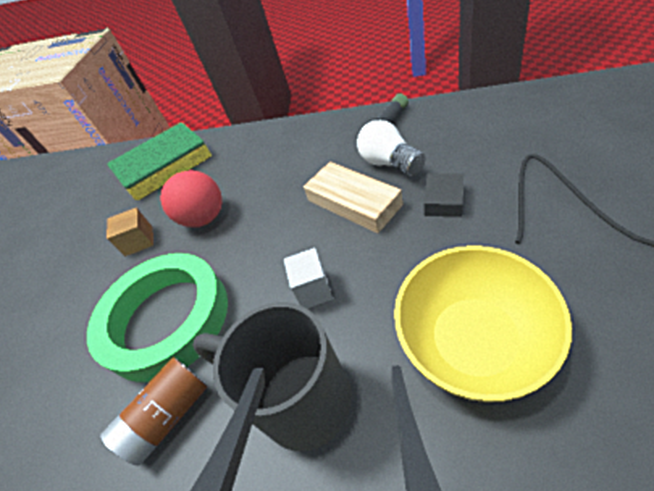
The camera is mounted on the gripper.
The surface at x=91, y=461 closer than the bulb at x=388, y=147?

yes

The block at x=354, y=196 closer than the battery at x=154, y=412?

no

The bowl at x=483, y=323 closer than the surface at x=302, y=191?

yes

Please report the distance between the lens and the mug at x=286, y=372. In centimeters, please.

30.4 centimeters or so.

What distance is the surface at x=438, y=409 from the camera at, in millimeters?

About 266 millimeters.

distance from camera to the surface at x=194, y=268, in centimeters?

The depth is 36.1 centimeters.

